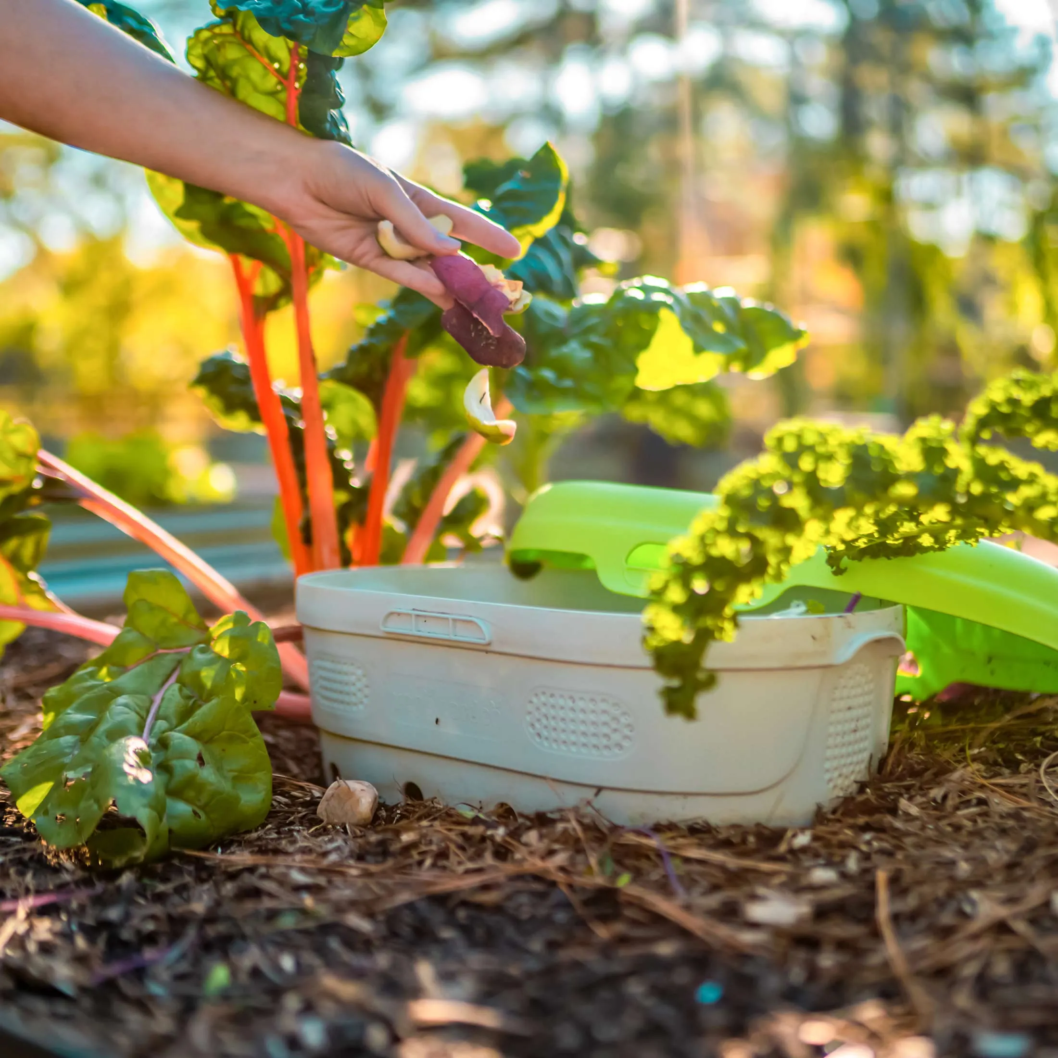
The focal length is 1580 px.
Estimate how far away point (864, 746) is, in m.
1.098
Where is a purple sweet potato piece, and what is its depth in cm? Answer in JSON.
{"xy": [483, 340], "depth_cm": 109.9}
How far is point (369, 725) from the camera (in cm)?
116.6
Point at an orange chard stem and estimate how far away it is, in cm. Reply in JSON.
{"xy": [272, 416], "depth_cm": 137.9}
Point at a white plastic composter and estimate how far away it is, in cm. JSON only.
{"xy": [589, 697], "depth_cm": 104.2}
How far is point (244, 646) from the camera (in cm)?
113.7
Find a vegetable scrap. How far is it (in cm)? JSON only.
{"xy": [485, 411], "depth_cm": 110.2}
